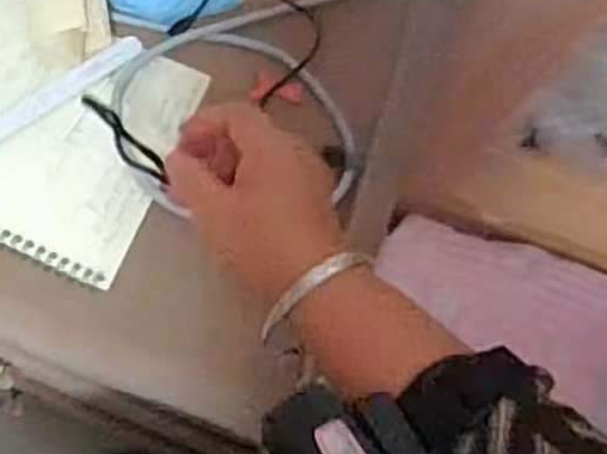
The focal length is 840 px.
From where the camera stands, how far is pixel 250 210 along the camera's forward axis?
42.4 cm

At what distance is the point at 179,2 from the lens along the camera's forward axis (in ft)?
1.919

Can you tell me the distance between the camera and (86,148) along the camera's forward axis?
54.1 centimetres

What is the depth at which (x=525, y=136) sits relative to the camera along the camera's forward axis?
534 mm

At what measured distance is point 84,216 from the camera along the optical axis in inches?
20.87

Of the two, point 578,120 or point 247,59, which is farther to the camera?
point 247,59

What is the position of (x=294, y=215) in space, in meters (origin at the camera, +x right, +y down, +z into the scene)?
(-0.005, -0.006, 0.418)

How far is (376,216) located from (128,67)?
0.649ft

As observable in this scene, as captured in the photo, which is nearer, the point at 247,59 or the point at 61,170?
the point at 61,170

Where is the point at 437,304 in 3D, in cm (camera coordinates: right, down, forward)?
(7.4, 4.3, 50.8)

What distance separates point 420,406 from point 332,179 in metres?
0.249

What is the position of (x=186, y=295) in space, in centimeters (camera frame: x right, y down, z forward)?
(-7.4, 4.3, 52.9)

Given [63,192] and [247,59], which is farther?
[247,59]

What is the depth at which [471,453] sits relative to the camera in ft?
1.119

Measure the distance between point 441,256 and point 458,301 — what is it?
2.9 centimetres

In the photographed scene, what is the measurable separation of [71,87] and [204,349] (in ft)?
0.648

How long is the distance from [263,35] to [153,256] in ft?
0.607

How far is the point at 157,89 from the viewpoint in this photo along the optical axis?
572 millimetres

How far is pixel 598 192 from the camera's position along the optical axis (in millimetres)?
582

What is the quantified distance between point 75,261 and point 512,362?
10.72 inches

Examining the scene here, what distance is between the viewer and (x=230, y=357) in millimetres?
526
